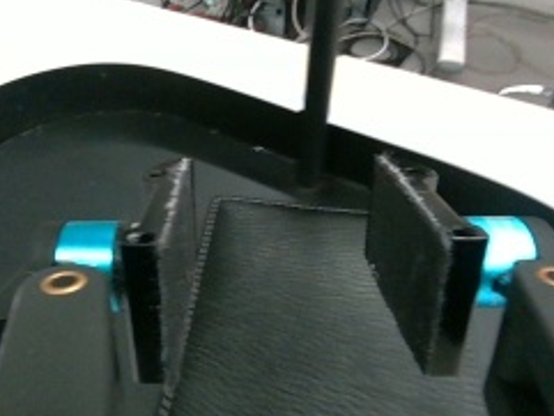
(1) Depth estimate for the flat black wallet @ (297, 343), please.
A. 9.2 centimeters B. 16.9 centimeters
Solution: B
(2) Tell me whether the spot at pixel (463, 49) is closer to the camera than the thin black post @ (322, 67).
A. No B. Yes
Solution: A
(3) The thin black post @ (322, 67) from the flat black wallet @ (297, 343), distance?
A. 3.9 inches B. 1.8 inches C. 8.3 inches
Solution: A
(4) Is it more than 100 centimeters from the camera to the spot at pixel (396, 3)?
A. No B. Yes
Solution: B
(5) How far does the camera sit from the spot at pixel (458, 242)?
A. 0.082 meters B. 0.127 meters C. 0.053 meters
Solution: A
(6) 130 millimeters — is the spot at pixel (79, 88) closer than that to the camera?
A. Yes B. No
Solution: B
